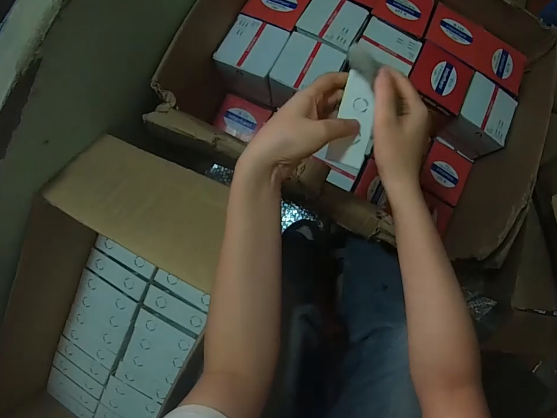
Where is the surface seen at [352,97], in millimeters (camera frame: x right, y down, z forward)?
(82, -119, 371)

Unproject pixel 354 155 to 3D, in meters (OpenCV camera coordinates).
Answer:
(0.085, -0.058, 0.389)

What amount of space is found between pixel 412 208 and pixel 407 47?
47.2 centimetres

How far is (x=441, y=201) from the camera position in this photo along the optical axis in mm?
807

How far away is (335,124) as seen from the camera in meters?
0.344

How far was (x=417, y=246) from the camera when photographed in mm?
337

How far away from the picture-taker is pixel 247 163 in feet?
1.086

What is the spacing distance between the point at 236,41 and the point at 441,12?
1.503ft

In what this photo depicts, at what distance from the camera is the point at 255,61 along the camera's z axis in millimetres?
666

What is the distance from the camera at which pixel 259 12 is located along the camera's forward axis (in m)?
0.672

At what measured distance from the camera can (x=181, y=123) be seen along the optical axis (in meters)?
0.530

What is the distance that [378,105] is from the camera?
0.330 metres

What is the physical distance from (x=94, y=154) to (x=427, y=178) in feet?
2.281

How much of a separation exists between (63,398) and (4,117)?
0.615 meters

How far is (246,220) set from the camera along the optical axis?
0.333 m

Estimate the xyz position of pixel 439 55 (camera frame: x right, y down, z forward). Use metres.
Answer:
(0.344, -0.315, 0.646)
